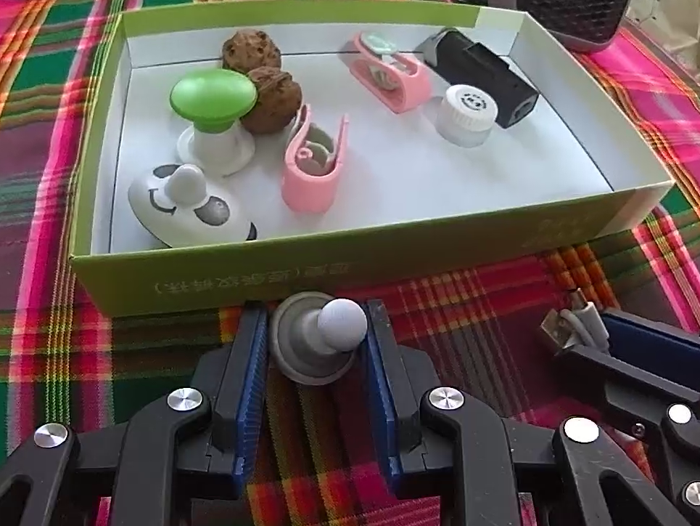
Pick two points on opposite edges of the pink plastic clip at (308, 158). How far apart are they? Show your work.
True size: about 2.1 cm
Endpoints: (285, 153), (341, 167)
Size in pixels = sqrt((341 - 285)^2 + (167 - 153)^2) = 58 px
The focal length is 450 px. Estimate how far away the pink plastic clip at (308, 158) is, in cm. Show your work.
Distance = focal length * true size / size in pixels = 450 * 2.1 / 58 = 16.3 cm
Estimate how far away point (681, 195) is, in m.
0.204
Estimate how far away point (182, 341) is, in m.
0.132
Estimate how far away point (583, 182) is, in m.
0.195
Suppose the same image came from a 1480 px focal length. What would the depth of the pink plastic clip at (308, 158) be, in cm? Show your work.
Distance = focal length * true size / size in pixels = 1480 * 2.1 / 58 = 53.6 cm
